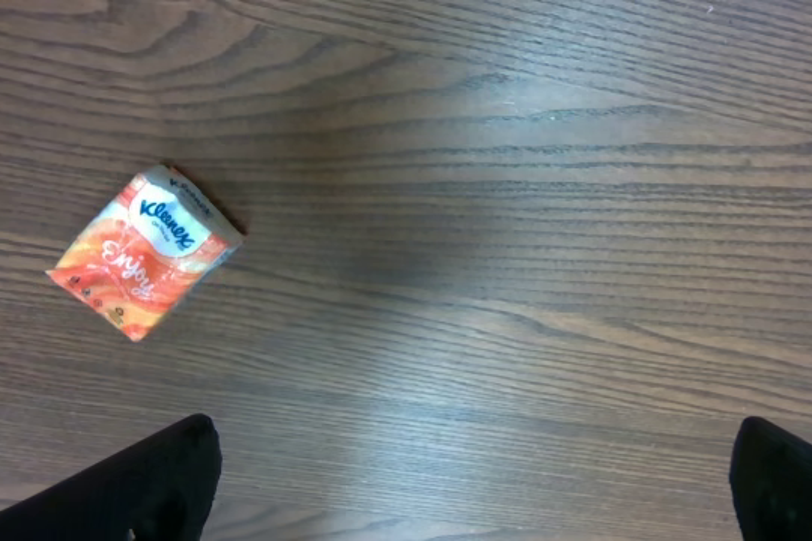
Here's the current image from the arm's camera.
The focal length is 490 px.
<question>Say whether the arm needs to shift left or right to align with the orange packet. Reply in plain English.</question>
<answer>Left.</answer>
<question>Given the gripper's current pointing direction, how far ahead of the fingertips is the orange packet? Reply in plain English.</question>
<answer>Roughly 5.6 inches.</answer>
